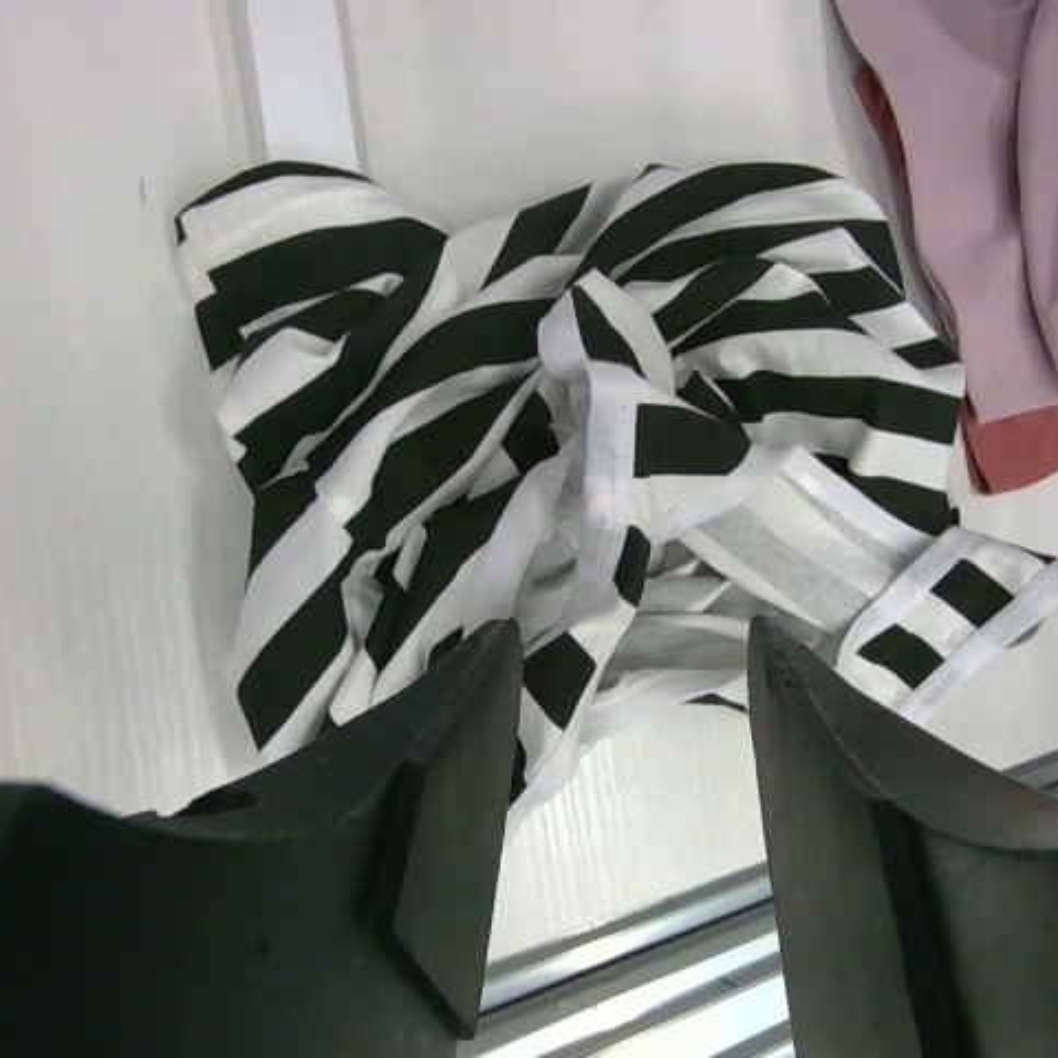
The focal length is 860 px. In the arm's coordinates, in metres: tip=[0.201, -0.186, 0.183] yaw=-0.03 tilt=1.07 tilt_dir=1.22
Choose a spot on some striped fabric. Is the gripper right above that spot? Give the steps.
Striped fabric: pixel (642, 413)
Where the gripper would land: (391, 635)
Gap right in the picture ≈ 0.038 m
Gap up in the picture ≈ 0.059 m
Picture right, in the arm's axes = (cos(yaw), sin(yaw)) = (cos(-0.03), sin(-0.03)) = (1.000, -0.030)
Picture up, in the arm's axes = (-sin(yaw), cos(yaw)) = (0.030, 1.000)
Move = gap right × picture right + gap up × picture up = 0.038 × (1.000, -0.030) + 0.059 × (0.030, 1.000) = (0.040, 0.058) m
New position = tip + move = (0.201, -0.186) + (0.040, 0.058) = (0.241, -0.128) m
Distance to move = √(0.040² + 0.058²) = 0.070 m
Lined up (within 0.02 m)? 0.070 ≥ 0.02, so no
